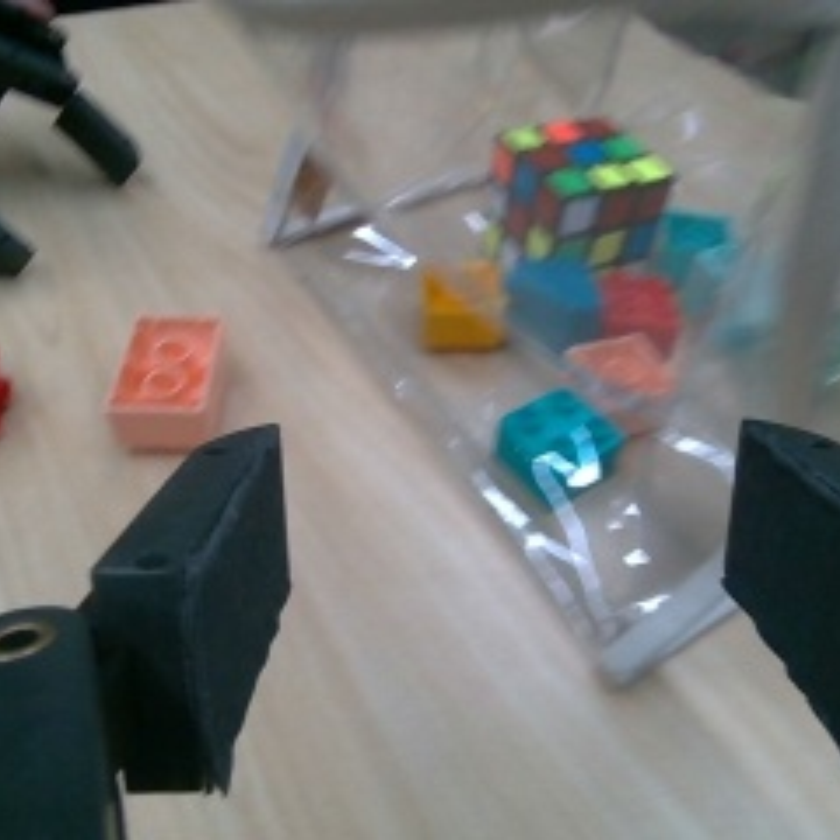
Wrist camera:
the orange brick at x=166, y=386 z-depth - 10 inches
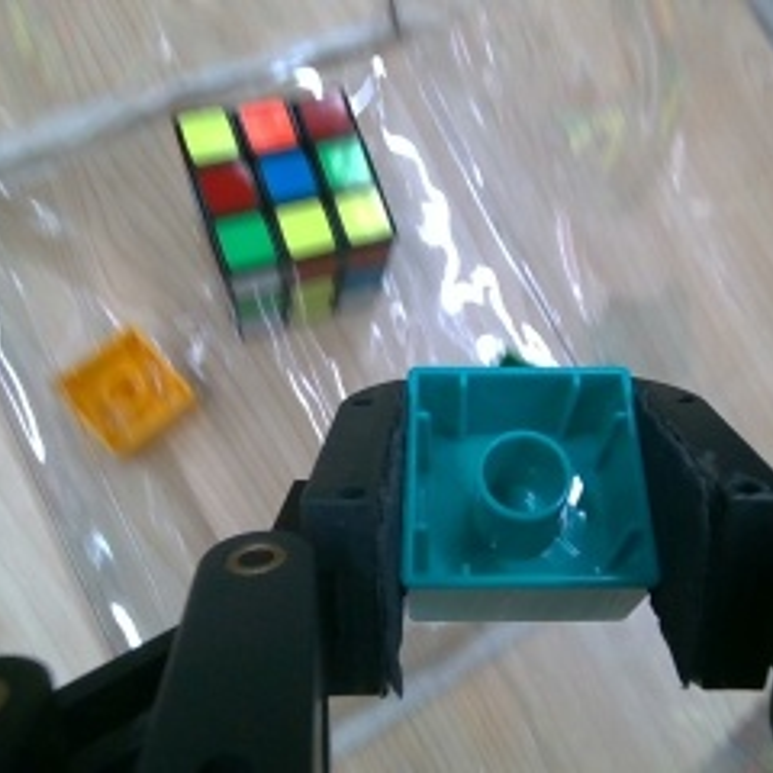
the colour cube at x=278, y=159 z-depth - 9 inches
